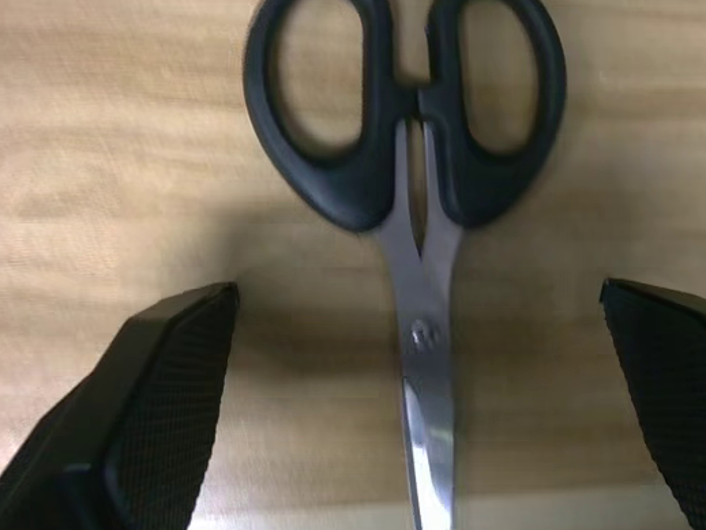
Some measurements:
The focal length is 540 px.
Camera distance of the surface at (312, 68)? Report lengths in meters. 0.107 m
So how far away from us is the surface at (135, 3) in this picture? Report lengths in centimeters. 10.5 cm
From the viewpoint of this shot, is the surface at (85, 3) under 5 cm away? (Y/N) N
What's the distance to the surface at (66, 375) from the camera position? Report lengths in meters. 0.104 m
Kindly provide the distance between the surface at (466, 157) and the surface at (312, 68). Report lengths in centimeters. 3.6 cm
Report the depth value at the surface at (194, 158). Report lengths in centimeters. 10.6 cm
